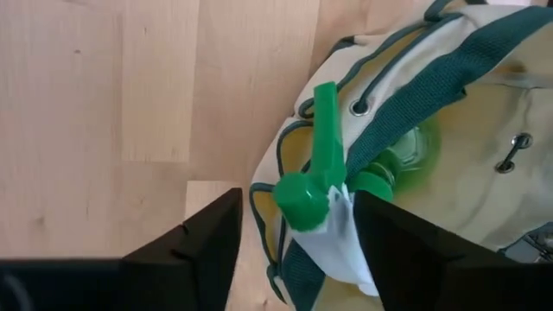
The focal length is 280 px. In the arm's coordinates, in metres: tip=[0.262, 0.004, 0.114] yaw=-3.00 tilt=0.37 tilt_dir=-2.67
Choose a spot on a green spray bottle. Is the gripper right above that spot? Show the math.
Green spray bottle: pixel (320, 163)
Going straight down, the gripper lands at: (301, 202)
Offset right in the image ≈ 0.003 m
Offset up in the image ≈ 0.017 m
Image right, in the arm's axes = (cos(yaw), sin(yaw)) = (cos(-3.00), sin(-3.00)) = (-0.990, -0.141)
Image up, in the arm's axes = (-sin(yaw), cos(yaw)) = (0.141, -0.990)
Move = offset right × image right + offset up × image up = 0.003 × (-0.990, -0.141) + 0.017 × (0.141, -0.990) = (-0.001, -0.017) m
Target = tip + move = (0.262, 0.004) + (-0.001, -0.017) = (0.261, -0.013) m
Distance to move = √((-0.001)² + (-0.017)²) = 0.017 m
Lined up (within 0.02 m)? 0.017 < 0.02, so yes
